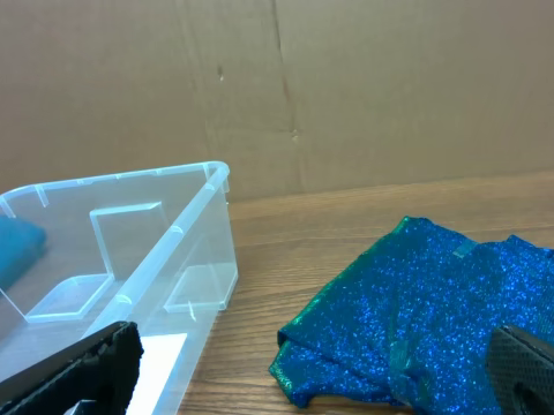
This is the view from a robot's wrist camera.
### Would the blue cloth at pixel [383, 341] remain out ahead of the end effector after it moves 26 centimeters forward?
No.

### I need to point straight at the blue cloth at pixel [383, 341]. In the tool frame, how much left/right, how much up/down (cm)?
5 centimeters to the right, 14 centimeters down.

